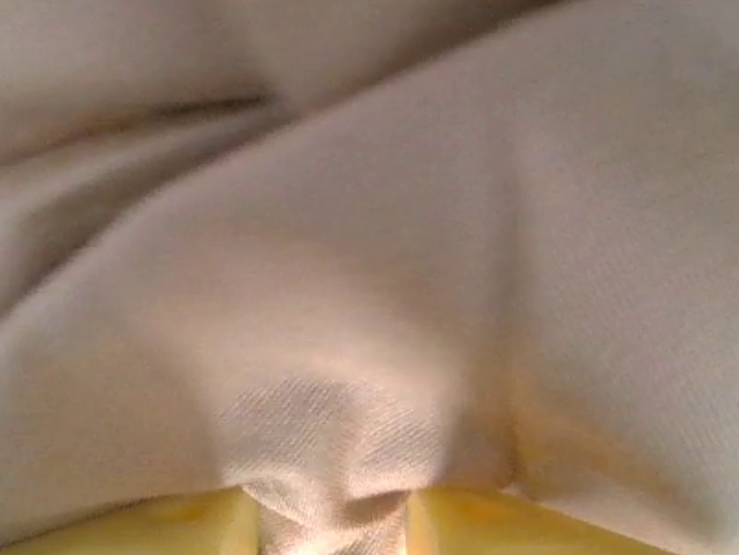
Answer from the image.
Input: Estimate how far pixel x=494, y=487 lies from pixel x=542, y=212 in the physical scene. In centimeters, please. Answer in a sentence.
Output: The distance separating pixel x=542, y=212 and pixel x=494, y=487 is roughly 3.7 cm.
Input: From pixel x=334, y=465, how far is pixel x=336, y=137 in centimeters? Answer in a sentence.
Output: The straight-line distance between pixel x=334, y=465 and pixel x=336, y=137 is 3.7 cm.
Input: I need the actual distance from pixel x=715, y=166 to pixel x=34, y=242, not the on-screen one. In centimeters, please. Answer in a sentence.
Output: Pixel x=715, y=166 and pixel x=34, y=242 sit about 6.5 cm from each other.
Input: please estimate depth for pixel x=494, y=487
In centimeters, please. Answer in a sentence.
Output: The range from the camera to pixel x=494, y=487 is 9.0 cm.
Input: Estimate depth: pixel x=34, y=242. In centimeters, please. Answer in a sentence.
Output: Pixel x=34, y=242 lies at roughly 6.8 cm from the camera.
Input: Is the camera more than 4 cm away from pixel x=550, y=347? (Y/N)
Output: Y
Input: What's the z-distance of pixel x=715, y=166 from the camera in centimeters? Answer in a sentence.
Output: The range from the camera to pixel x=715, y=166 is 6.9 cm.
